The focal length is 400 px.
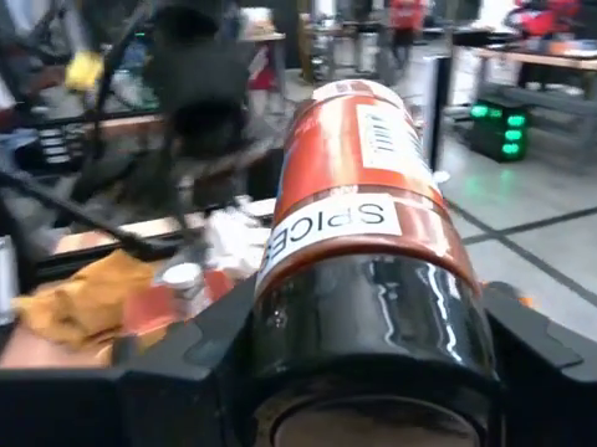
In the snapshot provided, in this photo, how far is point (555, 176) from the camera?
3.49 meters

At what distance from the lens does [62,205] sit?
70.9 cm

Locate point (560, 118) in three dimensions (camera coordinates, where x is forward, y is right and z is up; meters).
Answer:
(4.114, 2.745, 1.101)

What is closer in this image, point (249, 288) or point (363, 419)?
point (363, 419)

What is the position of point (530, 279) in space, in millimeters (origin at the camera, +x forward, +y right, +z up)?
(2296, 1351, -329)

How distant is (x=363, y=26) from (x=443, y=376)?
568.7 centimetres

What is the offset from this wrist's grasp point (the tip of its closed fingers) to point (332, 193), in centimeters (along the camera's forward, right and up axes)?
(-2.5, -0.7, 2.5)

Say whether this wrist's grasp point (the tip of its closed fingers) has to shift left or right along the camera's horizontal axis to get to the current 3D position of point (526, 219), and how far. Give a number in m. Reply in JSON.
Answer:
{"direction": "right", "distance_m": 1.653}

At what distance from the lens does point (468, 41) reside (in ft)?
13.95

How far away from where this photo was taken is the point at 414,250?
0.229 ft

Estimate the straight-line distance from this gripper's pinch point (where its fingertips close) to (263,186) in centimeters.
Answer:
94.9

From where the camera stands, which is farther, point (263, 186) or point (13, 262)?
point (263, 186)

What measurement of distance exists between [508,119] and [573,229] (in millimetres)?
1400

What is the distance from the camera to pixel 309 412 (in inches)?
2.43

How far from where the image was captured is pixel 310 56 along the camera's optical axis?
5121 mm

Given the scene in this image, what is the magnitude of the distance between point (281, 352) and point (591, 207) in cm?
364.3

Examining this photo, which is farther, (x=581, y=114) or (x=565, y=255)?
(x=581, y=114)

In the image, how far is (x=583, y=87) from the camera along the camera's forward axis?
3.55 m

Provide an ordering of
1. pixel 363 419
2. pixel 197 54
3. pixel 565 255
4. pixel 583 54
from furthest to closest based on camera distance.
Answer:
pixel 583 54 → pixel 565 255 → pixel 197 54 → pixel 363 419

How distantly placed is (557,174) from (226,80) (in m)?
4.06

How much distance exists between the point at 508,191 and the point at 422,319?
3.71 metres

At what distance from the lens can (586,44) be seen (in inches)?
137.27

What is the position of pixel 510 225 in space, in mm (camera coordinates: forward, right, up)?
(2831, 1519, -13)

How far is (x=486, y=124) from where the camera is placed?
12.828 feet

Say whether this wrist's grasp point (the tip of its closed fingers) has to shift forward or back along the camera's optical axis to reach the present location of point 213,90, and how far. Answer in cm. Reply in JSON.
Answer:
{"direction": "forward", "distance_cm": 16.0}

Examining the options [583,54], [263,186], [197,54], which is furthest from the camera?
[583,54]

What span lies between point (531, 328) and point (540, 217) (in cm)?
330.4
